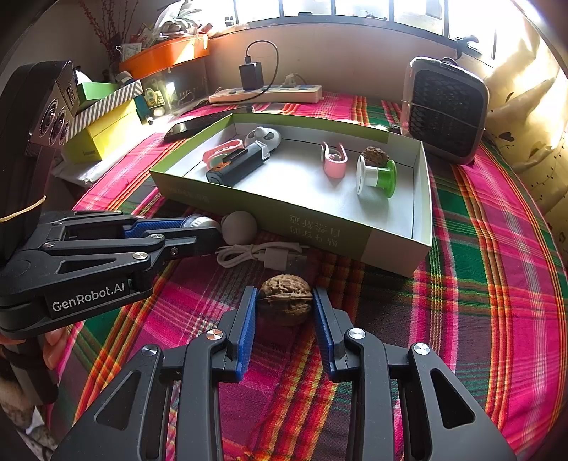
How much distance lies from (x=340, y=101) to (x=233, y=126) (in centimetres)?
25.3

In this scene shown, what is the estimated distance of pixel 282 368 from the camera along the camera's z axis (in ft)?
0.336

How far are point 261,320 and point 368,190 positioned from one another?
0.142 metres

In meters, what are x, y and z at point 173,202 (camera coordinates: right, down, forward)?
(-0.110, -0.036, 0.198)

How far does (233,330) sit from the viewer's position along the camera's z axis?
0.081 metres

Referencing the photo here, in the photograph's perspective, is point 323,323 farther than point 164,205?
No

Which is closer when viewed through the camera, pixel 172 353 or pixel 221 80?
pixel 172 353

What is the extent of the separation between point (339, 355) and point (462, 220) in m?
0.181

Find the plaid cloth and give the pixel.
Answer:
[497,284]

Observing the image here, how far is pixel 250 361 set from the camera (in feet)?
0.347

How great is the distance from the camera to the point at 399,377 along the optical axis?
6.2cm

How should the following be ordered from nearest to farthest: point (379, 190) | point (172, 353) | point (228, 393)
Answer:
point (172, 353), point (228, 393), point (379, 190)

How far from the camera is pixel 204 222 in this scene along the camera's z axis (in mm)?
137

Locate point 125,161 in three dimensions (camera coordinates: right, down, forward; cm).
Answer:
(-27.9, -13.7, 29.8)

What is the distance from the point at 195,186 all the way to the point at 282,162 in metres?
0.100

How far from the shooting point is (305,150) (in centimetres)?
23.1

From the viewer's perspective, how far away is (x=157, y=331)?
0.386 ft

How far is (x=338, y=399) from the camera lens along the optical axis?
0.088m
